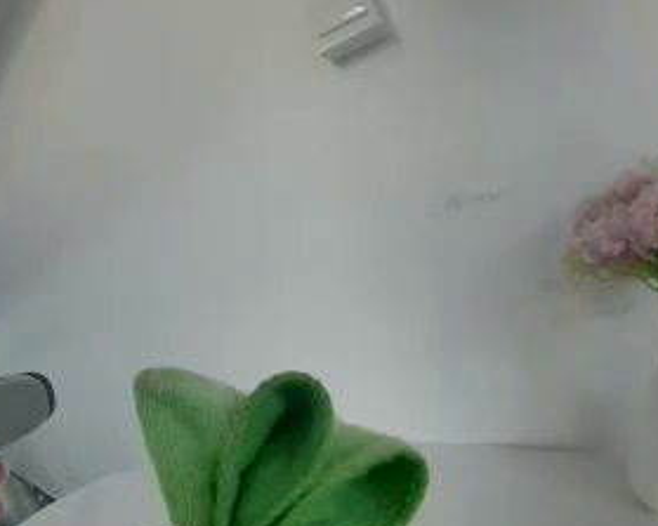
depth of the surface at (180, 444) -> 0.081 m
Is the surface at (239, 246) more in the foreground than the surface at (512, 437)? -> no
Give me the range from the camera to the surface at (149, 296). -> 0.717 m
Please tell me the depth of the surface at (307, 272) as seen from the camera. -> 0.546 m
